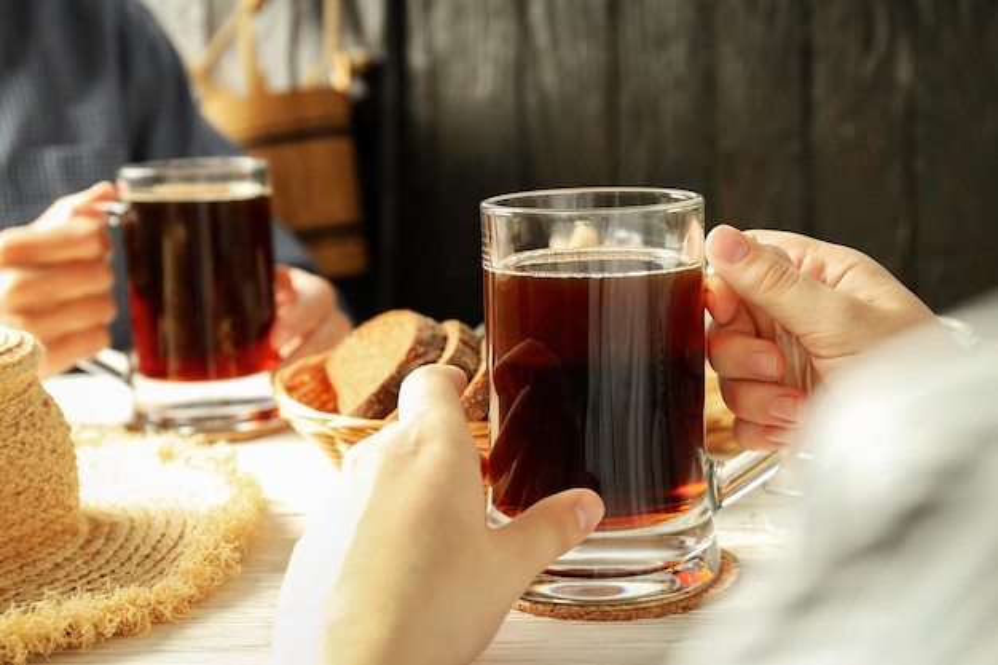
[request] Is the glass base @ x=632, y=563 or is the rye bread slice @ x=381, y=361 the farther one from the camera?
A) the glass base
B) the rye bread slice
[reply] B
[request] wondering how long the glass base @ x=632, y=563 is
A) 0.15 metres
B) 0.08 metres
[reply] B
[request] What is the longest dimension of the cork coaster @ x=646, y=606?
A) 0.10 metres
B) 0.05 metres
C) 0.02 metres
D) 0.01 metres
[reply] A
[request] Kindly provide the distance between the wicker bread basket @ x=322, y=415 and the glass base @ x=632, y=563.
A) 0.20 metres
B) 0.32 metres
[reply] A
